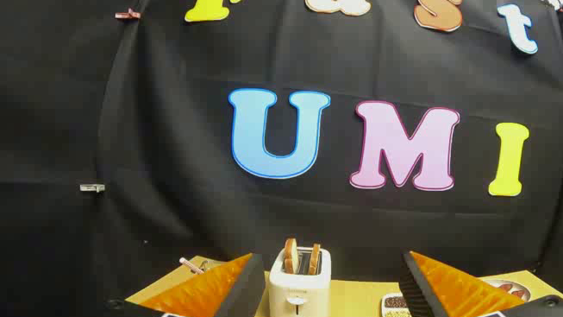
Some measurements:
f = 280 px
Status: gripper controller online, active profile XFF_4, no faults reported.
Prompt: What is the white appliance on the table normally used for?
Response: Toasting bread

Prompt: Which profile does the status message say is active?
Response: XFF_4

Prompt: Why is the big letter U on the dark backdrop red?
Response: The letter U is actually blue, not red.

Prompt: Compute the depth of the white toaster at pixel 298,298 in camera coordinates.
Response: 46.8 cm

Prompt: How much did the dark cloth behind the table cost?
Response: Can't tell from the photo

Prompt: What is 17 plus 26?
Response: 43

